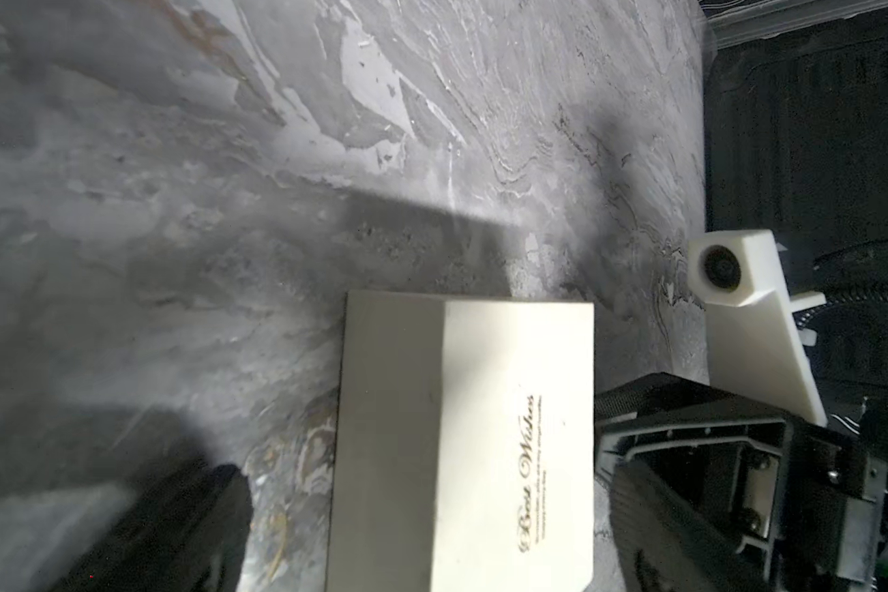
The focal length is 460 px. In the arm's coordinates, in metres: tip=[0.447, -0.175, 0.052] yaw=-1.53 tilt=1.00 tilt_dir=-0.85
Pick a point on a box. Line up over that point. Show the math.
Box: at (460, 467)
Going straight down, the gripper lands at: (319, 448)
Error right in the picture ≈ 0.016 m
Error up in the picture ≈ -0.002 m
Picture right, in the arm's axes = (cos(yaw), sin(yaw)) = (cos(-1.53), sin(-1.53)) = (0.041, -0.999)
Picture up, in the arm's axes = (-sin(yaw), cos(yaw)) = (0.999, 0.041)
Move = error right × picture right + error up × picture up = 0.016 × (0.041, -0.999) + (-0.002) × (0.999, 0.041) = (-0.001, -0.016) m
Target = tip + move = (0.447, -0.175) + (-0.001, -0.016) = (0.446, -0.191) m
Distance to move = √((-0.001)² + (-0.016)²) = 0.016 m
Lined up before moving (within 0.02 m)? 0.016 < 0.02, so yes
